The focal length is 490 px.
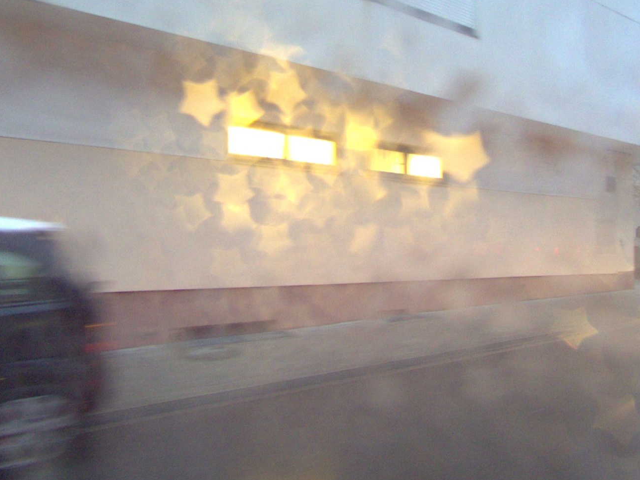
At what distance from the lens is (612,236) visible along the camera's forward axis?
1369cm

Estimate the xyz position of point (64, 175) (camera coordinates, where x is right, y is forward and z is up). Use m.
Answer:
(-3.25, 6.07, 0.79)

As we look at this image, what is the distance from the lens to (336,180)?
8.49 metres

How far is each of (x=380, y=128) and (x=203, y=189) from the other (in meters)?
3.70

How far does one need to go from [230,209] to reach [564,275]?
9.12 metres

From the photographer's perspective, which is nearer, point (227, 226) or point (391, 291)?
point (227, 226)

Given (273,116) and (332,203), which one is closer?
(273,116)

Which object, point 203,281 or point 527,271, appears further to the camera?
point 527,271

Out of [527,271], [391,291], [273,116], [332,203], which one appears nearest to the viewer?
[273,116]

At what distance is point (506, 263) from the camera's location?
36.5 ft

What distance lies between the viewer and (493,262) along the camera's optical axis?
10.8 meters

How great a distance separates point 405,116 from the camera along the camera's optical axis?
9.42 meters

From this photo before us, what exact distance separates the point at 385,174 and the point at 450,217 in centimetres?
194

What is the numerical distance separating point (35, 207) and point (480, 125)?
869 centimetres

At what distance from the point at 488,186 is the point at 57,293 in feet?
31.0

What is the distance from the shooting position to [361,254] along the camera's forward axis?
8811 millimetres

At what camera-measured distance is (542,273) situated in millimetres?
11955

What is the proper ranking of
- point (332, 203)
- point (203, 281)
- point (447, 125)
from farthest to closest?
point (447, 125)
point (332, 203)
point (203, 281)

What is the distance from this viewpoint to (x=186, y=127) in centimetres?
700

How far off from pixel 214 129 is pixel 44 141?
2.29m

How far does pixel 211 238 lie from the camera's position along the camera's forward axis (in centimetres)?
722

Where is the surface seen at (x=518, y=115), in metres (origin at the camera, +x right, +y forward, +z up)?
(4.22, 10.51, 2.54)

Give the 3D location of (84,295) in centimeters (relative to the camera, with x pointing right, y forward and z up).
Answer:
(-164, 336, -37)
